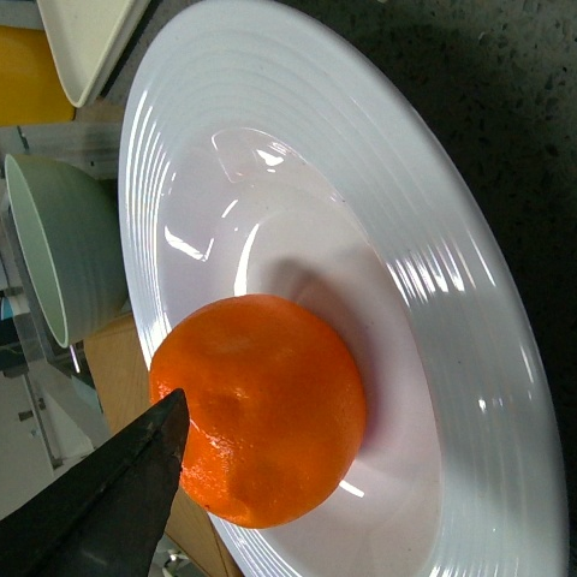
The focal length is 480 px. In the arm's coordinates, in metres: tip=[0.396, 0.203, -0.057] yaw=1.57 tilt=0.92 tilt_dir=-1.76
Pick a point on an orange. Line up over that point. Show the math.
Orange: at (269, 410)
Spot straight below the gripper: (486, 350)
Error right in the picture ≈ -0.035 m
Error up in the picture ≈ -0.020 m
Picture right, in the arm's axes = (cos(yaw), sin(yaw)) = (cos(1.57), sin(1.57)) = (0.001, 1.000)
Picture up, in the arm's axes = (-sin(yaw), cos(yaw)) = (-1.000, 0.001)
Move = error right × picture right + error up × picture up = -0.035 × (0.001, 1.000) + (-0.020) × (-1.000, 0.001) = (0.020, -0.035) m
New position = tip + move = (0.396, 0.203) + (0.020, -0.035) = (0.416, 0.168) m
Distance to move = √(0.020² + (-0.035)²) = 0.040 m
Lined up already (within 0.02 m)? 0.040 ≥ 0.02, so no
